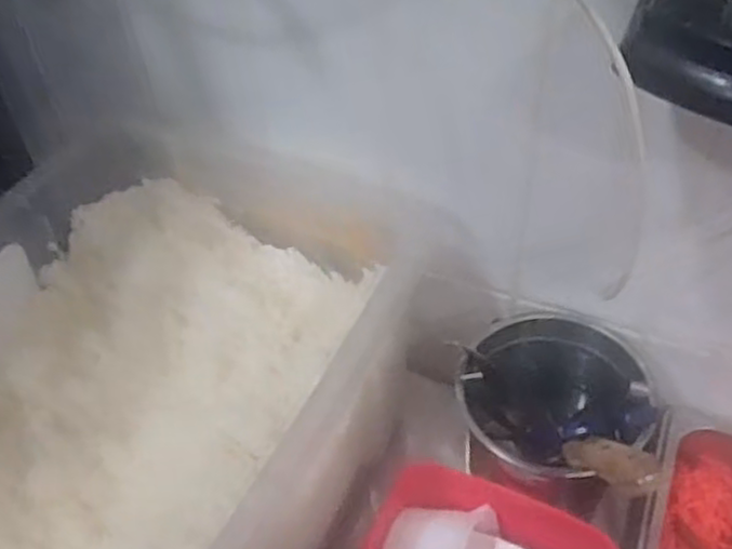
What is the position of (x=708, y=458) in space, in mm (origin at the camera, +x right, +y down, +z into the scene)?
(273, 147, 618)

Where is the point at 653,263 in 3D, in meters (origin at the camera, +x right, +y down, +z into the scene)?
(0.195, -0.008, 0.533)

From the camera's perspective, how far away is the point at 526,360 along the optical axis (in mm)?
583

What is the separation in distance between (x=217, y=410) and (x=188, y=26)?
269 millimetres

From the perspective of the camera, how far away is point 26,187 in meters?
0.591

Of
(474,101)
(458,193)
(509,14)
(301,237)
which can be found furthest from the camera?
(301,237)

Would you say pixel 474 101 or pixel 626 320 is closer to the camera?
pixel 474 101

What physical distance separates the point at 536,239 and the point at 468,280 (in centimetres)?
7.2

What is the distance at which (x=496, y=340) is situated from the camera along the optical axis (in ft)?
1.883

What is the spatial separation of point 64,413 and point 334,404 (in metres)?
0.210

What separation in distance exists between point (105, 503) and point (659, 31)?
0.431m

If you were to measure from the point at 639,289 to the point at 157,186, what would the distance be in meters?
0.369

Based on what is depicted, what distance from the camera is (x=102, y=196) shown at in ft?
2.043

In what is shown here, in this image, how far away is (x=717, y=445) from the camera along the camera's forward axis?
0.634 metres

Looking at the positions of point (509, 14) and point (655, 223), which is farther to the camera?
point (655, 223)

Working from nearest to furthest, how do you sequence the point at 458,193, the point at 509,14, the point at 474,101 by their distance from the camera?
the point at 509,14
the point at 474,101
the point at 458,193

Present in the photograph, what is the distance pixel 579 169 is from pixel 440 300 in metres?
0.167

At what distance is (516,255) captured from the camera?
0.587 m

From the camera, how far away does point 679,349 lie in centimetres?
58.8

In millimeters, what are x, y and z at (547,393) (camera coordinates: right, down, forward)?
(139, 91, 599)

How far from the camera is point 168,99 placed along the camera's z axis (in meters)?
0.609

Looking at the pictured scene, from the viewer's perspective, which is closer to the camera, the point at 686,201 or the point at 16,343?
the point at 686,201

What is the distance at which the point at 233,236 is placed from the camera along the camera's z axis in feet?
2.049
